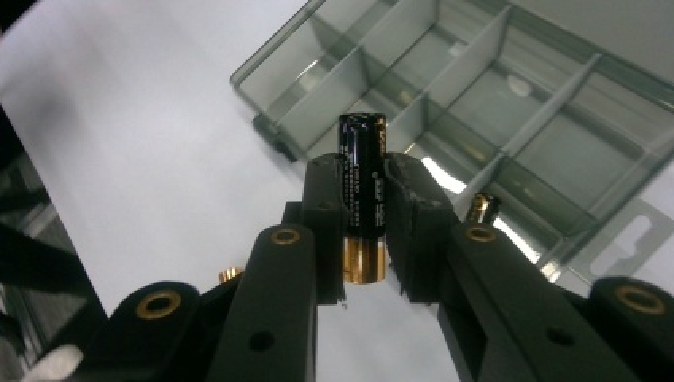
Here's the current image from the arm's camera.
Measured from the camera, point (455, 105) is 210 mm away.
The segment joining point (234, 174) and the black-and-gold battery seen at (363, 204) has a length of 166 mm.
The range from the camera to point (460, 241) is 69 mm.
